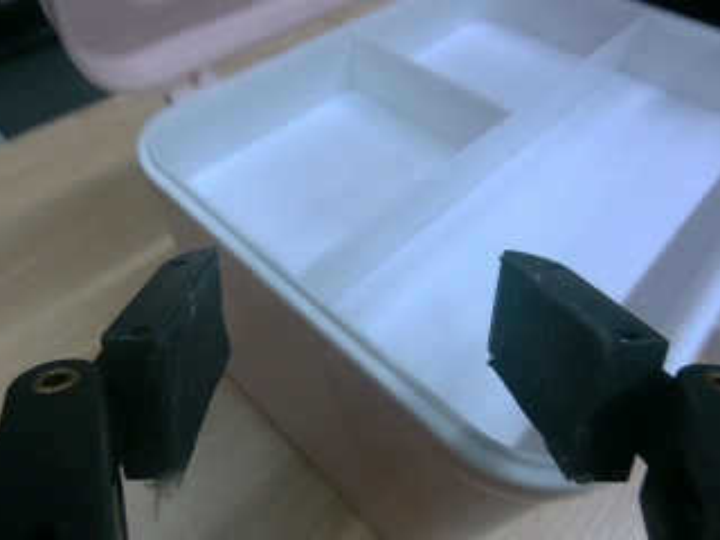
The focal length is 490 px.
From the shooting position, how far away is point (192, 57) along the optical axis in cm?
22.0

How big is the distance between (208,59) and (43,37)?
5.719 ft

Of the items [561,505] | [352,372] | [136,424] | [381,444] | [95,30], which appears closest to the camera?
[136,424]

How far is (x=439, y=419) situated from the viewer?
0.331ft

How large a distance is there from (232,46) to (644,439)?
0.755 ft

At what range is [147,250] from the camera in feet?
0.92

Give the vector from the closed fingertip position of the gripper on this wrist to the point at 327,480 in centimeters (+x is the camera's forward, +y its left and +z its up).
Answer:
(10.0, 1.4, -8.5)

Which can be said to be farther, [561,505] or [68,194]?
[68,194]

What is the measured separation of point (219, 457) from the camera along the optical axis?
8.44 inches

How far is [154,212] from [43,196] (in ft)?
0.25

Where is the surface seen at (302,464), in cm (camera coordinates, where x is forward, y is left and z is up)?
(21.7, 2.6, -8.7)

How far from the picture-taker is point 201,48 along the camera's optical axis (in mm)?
221

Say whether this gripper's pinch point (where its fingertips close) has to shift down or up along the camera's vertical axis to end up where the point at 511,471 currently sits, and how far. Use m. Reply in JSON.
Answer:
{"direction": "down", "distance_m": 0.031}

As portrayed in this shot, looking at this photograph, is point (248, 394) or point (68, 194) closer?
point (248, 394)

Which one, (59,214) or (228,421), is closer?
(228,421)

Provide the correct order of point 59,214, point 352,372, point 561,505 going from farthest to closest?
point 59,214
point 561,505
point 352,372

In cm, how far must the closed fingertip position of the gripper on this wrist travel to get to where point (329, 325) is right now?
1.3

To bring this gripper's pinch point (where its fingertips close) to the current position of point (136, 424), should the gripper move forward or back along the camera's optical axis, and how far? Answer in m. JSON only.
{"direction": "back", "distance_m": 0.044}

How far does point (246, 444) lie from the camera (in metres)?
0.22

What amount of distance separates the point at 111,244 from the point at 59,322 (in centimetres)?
5.7

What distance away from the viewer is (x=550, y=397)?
8.6 cm

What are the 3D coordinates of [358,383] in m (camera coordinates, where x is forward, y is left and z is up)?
(0.121, 0.001, -0.028)

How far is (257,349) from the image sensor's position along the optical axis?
0.597 feet

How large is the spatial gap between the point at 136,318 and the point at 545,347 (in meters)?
0.07

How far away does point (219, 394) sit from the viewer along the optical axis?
0.23 metres

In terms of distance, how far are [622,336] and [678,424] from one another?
13 mm

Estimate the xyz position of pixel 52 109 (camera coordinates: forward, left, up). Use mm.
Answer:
(1299, 867, 455)
